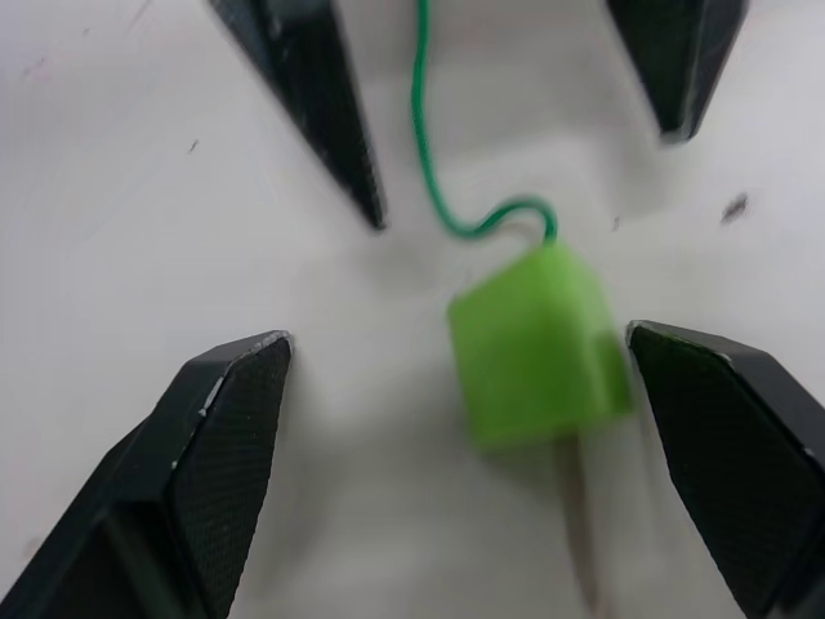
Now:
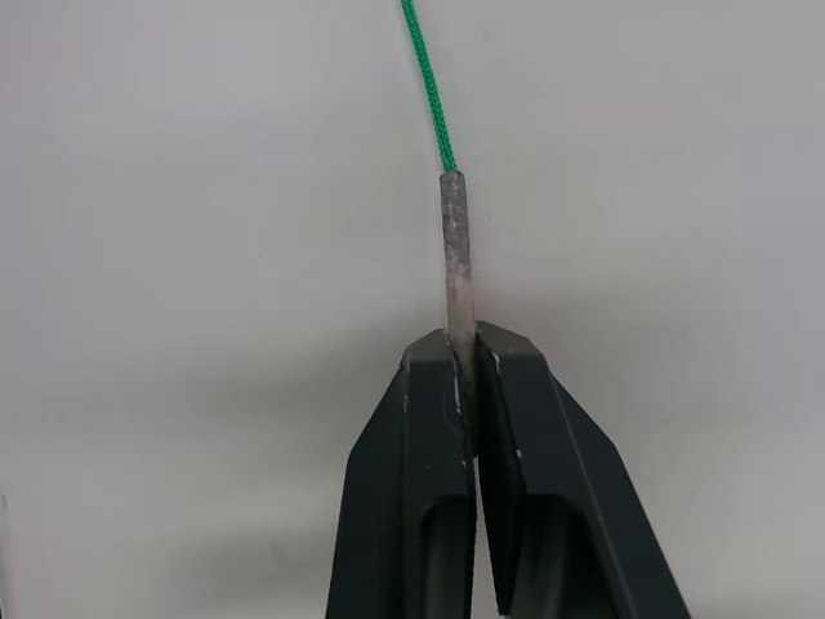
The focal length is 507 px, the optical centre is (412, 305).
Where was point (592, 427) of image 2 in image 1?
on the gripper
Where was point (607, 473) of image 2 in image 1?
on the gripper
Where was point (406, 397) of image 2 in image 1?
on the gripper
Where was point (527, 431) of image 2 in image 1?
on the gripper
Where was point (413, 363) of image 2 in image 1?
on the gripper
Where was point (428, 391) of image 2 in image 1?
on the gripper
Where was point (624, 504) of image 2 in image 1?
on the gripper
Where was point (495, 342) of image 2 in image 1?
on the gripper
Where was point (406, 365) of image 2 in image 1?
on the gripper
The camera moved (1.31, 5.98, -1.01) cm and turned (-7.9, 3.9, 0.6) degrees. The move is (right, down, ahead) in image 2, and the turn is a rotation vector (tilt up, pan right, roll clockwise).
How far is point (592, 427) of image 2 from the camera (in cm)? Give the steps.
Same point in image 1: it moves with the camera, so can't triangulate
Estimated depth: about 6.9 cm
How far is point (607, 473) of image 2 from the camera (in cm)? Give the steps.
Same point in image 1: it moves with the camera, so can't triangulate
Estimated depth: about 6.4 cm
